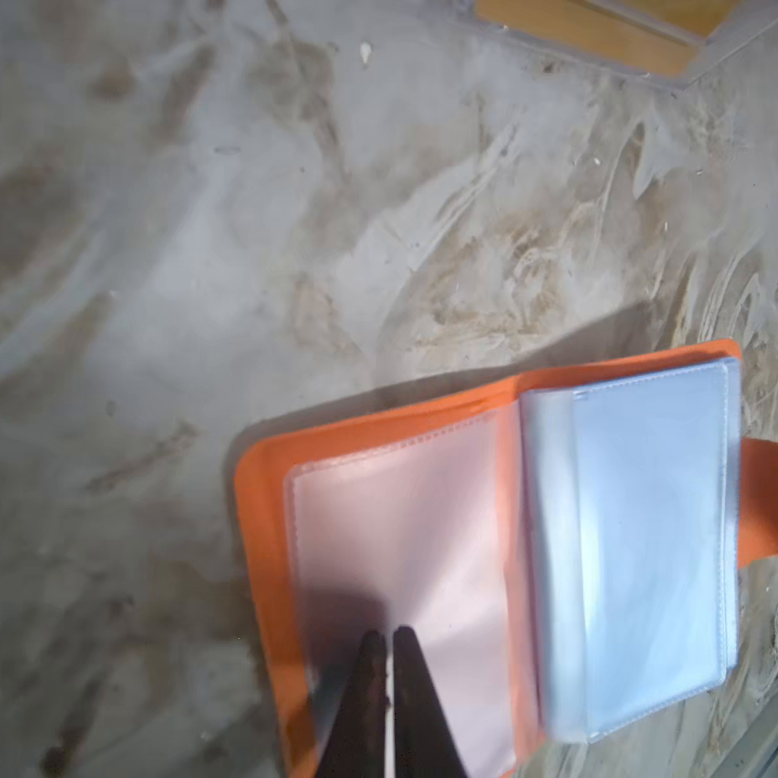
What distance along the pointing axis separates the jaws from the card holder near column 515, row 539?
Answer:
2.6 cm
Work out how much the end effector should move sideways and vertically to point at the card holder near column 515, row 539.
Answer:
right: 3.5 cm / up: 0.8 cm
